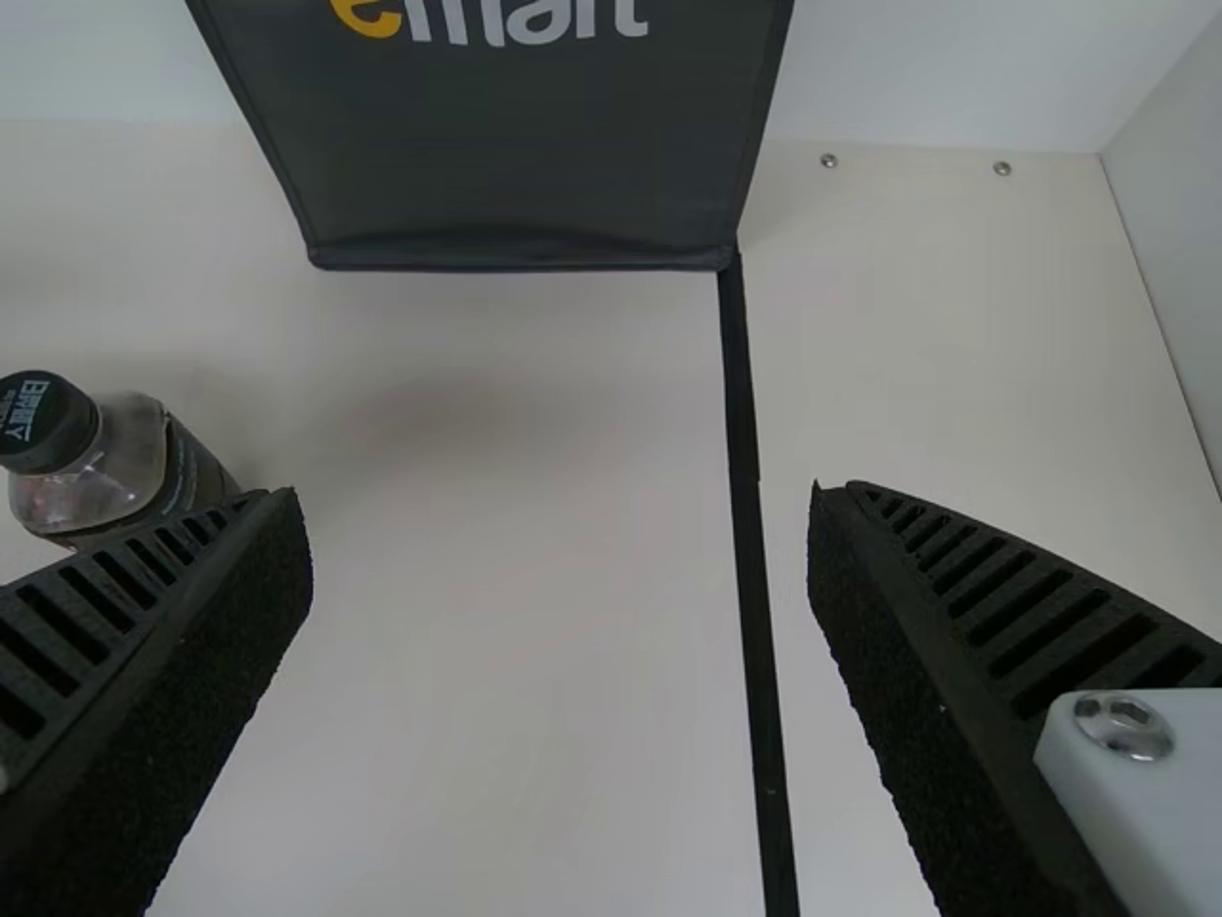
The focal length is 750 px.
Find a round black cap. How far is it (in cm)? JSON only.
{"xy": [48, 419], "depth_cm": 28.9}
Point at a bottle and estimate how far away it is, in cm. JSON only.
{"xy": [104, 463], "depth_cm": 31.6}
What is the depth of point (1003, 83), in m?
0.547
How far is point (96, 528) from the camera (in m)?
0.326
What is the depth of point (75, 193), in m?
0.540
